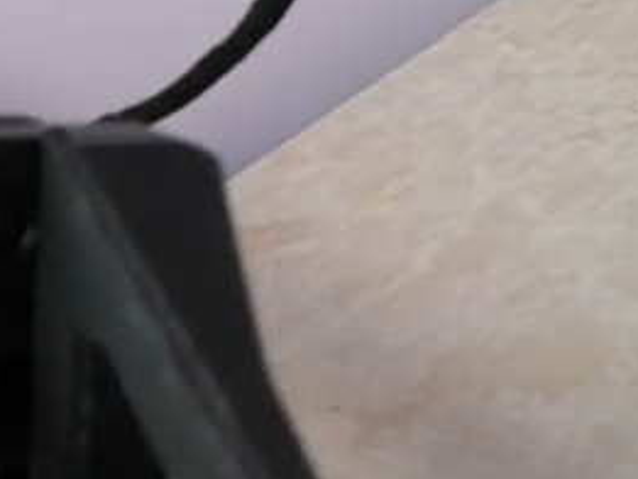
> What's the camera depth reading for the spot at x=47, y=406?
Approximately 15 centimeters.
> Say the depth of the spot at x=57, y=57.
Approximately 75 centimeters.
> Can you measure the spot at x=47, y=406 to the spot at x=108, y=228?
Approximately 3 centimeters.
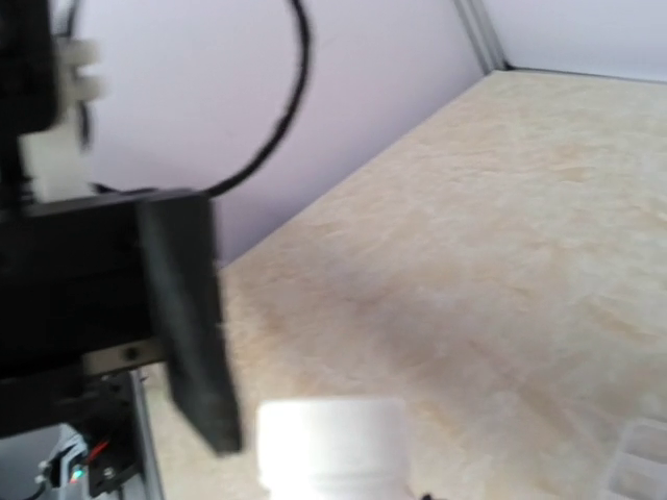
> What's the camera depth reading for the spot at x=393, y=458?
Approximately 8 centimeters.
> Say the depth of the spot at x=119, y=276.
Approximately 16 centimeters.
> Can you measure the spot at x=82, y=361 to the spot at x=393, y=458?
Approximately 12 centimeters.
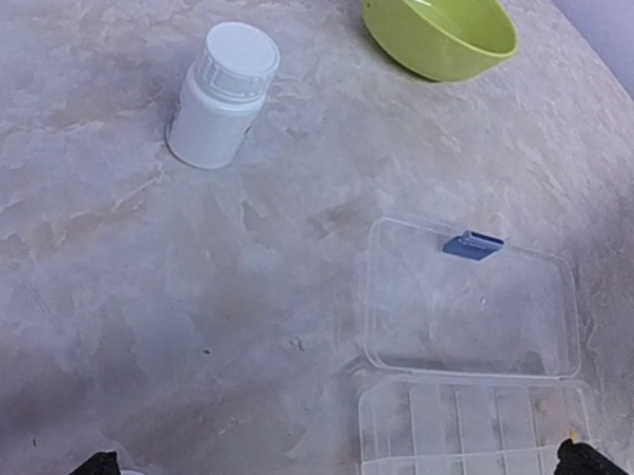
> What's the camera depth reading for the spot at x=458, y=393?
Approximately 21 centimeters.
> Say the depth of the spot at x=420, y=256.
Approximately 24 centimeters.
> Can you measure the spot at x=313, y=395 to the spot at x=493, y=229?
Approximately 15 centimeters.
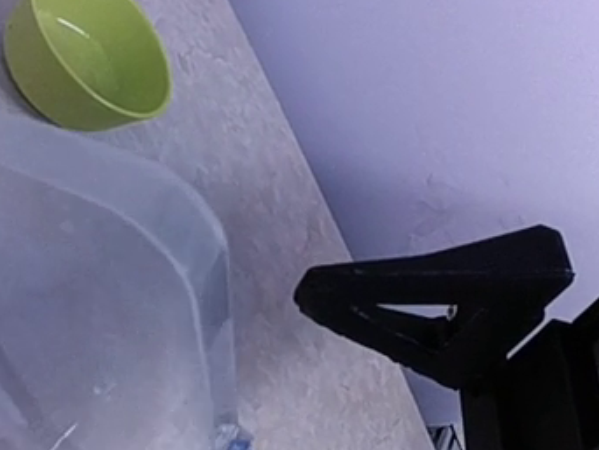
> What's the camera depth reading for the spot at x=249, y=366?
Approximately 41 centimeters.
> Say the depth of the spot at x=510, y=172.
Approximately 68 centimeters.
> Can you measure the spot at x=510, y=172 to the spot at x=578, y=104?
Approximately 11 centimeters.
